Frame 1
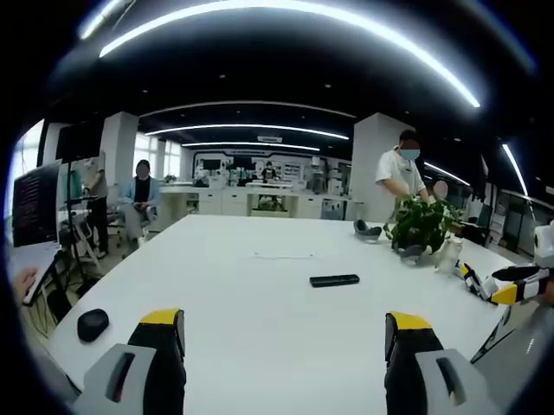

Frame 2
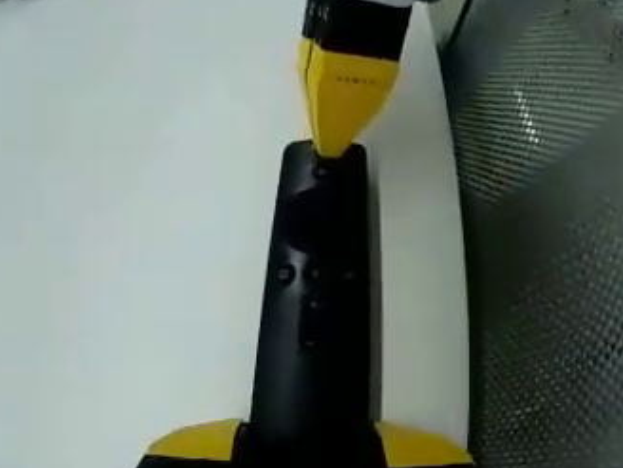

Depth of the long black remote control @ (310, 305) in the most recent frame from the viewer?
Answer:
around 14 cm
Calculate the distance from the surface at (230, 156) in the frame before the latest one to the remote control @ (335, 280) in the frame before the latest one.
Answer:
around 418 cm
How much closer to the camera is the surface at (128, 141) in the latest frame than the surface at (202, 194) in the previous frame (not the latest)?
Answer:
206 cm
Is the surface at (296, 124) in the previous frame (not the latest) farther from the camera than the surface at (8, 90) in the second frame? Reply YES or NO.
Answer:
YES
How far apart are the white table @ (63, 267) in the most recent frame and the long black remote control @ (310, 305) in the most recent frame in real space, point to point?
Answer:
around 11 cm
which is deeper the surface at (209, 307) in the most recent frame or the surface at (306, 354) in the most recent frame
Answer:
the surface at (209, 307) in the most recent frame
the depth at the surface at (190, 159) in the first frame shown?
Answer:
around 405 cm
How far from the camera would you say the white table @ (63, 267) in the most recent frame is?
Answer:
around 16 cm
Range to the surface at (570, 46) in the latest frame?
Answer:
around 14 cm
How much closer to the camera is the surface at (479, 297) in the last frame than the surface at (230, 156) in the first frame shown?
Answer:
387 cm
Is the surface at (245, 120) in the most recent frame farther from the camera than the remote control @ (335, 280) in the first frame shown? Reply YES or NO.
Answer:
NO
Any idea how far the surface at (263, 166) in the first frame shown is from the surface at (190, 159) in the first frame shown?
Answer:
around 193 cm
